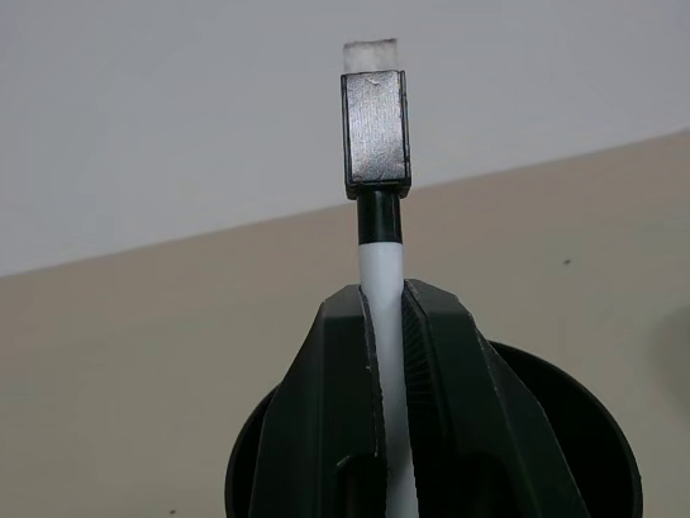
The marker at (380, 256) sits 9.7 centimeters from the camera.
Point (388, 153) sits 10.2 centimeters from the camera.
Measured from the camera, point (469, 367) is 6.5 centimeters away.
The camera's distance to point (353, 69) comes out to 10.6 centimeters.
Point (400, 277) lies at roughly 9.8 centimeters from the camera.
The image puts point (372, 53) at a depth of 10.6 centimeters.
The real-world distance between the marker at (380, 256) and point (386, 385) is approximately 2.5 centimeters.
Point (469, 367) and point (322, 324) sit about 2.3 centimeters from each other.
